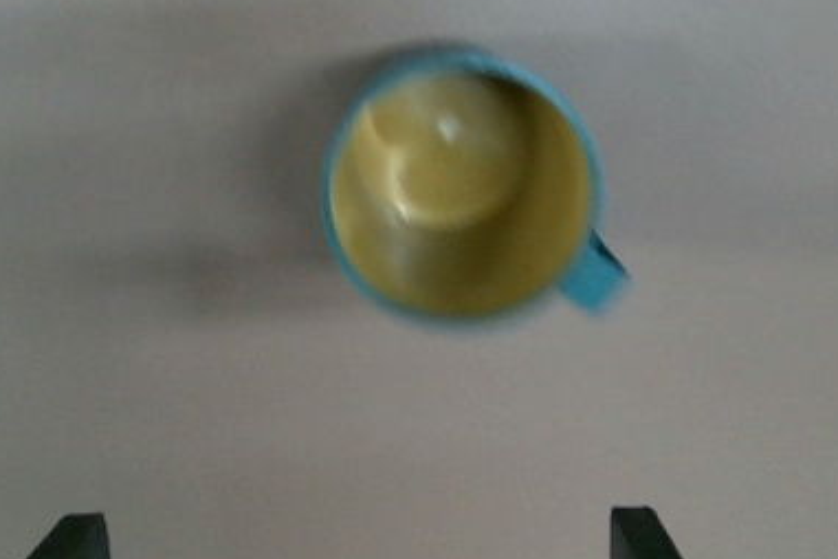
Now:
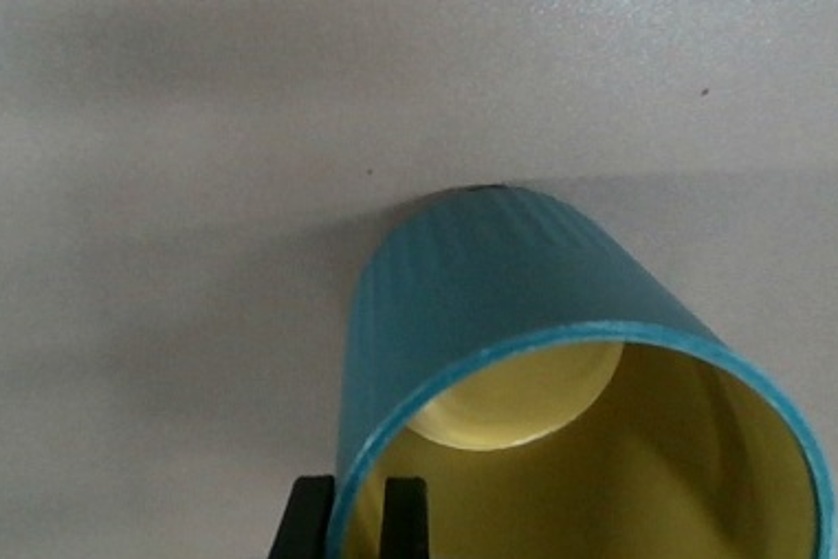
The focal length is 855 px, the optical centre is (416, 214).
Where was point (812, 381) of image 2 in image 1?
[655, 185]
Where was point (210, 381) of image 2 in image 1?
[249, 174]
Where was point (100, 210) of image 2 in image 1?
[180, 50]
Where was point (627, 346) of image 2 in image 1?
[532, 153]
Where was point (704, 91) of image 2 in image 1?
out of view
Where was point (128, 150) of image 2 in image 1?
[202, 9]
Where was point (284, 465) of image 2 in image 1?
[298, 236]
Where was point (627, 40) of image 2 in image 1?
out of view
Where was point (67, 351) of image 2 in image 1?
[151, 149]
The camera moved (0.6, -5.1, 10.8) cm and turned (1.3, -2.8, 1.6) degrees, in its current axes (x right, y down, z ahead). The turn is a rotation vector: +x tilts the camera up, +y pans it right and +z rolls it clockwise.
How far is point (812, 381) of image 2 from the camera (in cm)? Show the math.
In image 1: (655, 185)
Lens distortion: small
Corrected for the turn = (655, 185) rotated by (-1.3, 2.8, -1.6) degrees = (700, 197)
Shift in y = 197 - 381 = -184 px
Pixels from centre = 197 - 214 = -17 px
Depth = (focal length × move down - pixels from centre × move ahead) / shift = (855 × (-5.1) - (-17) × 10.8) / (-184) = (-4360.5 - (-183.6)) / (-184) = -4176.9 / (-184) = 22.7 cm
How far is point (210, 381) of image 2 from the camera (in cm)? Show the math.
In image 1: (249, 174)
Lens distortion: small
Corrected for the turn = (249, 174) rotated by (-1.3, 2.8, -1.6) degrees = (291, 198)
Shift in y = 198 - 381 = -183 px
Pixels from centre = 198 - 214 = -16 px
Depth = (focal length × move down - pixels from centre × move ahead) / shift = (855 × (-5.1) - (-16) × 10.8) / (-183) = (-4360.5 - (-172.8)) / (-183) = -4187.7 / (-183) = 22.9 cm
